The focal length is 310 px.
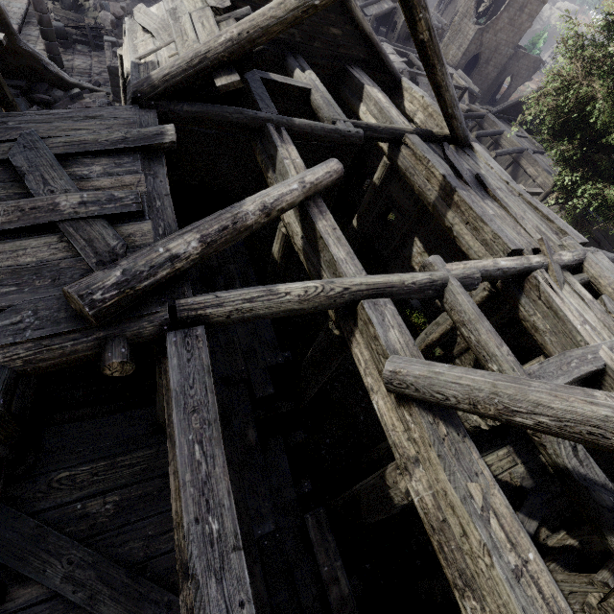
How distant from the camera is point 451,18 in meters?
44.8

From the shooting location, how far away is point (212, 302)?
342cm

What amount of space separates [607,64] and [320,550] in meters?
17.8

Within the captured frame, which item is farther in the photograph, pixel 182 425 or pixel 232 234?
pixel 232 234

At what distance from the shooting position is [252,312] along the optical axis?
11.9 ft

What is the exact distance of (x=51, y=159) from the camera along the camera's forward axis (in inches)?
169

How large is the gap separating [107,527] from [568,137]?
63.8 feet

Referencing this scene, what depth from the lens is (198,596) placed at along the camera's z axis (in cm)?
222

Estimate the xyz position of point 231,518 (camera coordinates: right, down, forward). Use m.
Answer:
(-0.61, 1.71, 2.49)

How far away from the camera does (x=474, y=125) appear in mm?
23484

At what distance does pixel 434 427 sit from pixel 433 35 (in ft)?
25.3

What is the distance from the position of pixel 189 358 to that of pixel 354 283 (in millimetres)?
2391

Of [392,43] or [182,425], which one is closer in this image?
[182,425]

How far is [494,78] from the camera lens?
3934 centimetres

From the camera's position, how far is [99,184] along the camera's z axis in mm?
4246

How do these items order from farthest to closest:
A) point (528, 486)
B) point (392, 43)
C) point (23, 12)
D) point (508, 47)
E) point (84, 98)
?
point (508, 47) > point (392, 43) > point (23, 12) > point (84, 98) > point (528, 486)

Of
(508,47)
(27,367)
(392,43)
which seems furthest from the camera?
(508,47)

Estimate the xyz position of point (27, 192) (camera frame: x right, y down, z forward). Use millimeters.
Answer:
(-3651, -1497, 4008)

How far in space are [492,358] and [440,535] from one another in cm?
234

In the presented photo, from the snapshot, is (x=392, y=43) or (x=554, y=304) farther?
(x=392, y=43)

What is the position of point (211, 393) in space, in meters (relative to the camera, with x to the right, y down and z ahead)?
(-0.92, 0.84, 2.96)

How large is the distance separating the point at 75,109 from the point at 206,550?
6.72m

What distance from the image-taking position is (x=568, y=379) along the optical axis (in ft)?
14.5
